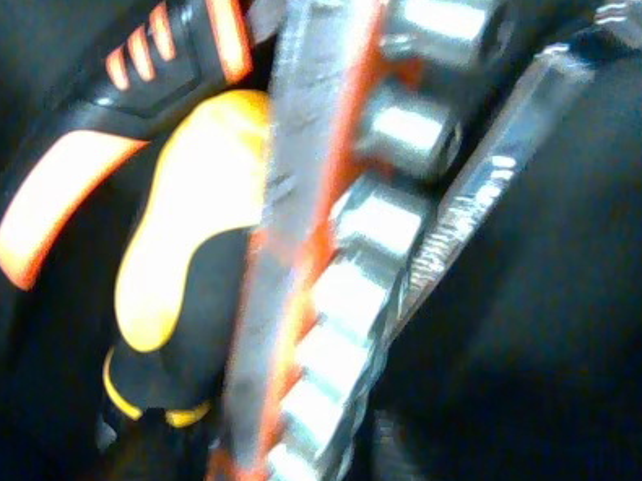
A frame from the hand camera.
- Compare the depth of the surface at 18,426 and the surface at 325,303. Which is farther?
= surface at 18,426
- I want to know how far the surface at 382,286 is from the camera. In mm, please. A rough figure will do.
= 77
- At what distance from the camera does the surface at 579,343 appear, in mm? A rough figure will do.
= 148
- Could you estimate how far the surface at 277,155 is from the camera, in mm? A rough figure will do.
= 72
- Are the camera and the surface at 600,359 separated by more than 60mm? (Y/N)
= Y
